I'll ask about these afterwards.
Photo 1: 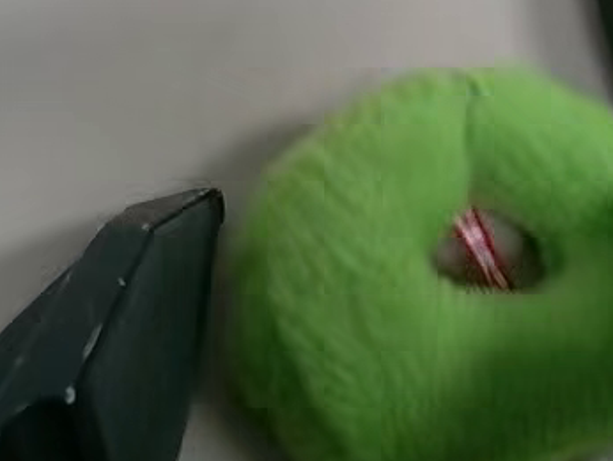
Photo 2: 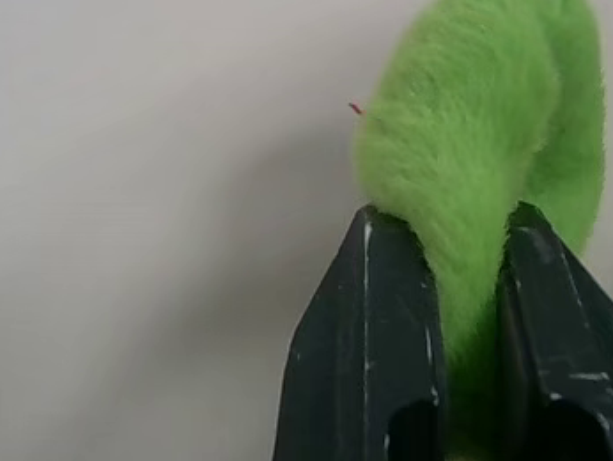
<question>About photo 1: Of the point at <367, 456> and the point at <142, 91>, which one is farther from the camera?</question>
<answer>point at <142, 91></answer>
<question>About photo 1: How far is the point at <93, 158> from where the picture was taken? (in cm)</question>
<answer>10.9</answer>
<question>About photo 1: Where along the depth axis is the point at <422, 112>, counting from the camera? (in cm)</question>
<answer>10.0</answer>
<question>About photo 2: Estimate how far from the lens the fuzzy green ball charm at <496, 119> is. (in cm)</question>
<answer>8.0</answer>
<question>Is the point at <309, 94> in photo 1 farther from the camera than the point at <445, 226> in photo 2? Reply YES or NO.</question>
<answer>YES</answer>
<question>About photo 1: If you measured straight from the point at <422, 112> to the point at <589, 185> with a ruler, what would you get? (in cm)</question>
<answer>2.7</answer>
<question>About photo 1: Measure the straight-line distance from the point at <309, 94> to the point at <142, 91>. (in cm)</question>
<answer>2.7</answer>
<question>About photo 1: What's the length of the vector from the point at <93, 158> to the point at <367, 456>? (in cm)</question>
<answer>5.8</answer>
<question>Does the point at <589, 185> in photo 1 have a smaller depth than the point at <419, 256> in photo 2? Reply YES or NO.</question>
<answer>NO</answer>
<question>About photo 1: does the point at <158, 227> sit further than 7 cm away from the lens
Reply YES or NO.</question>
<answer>YES</answer>
